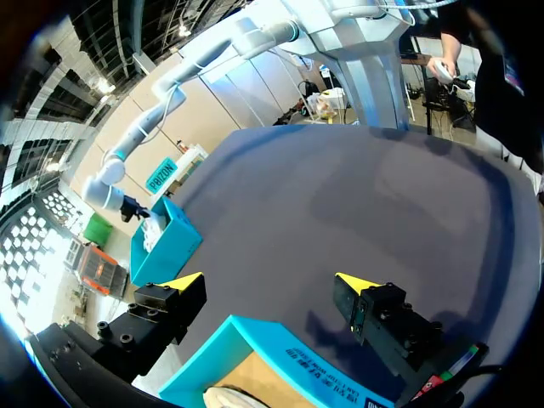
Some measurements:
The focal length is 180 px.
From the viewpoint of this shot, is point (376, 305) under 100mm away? yes
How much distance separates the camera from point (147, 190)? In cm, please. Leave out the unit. 217.1
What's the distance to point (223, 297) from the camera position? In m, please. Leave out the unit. 0.416
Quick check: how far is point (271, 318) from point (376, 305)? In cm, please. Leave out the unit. 32.6
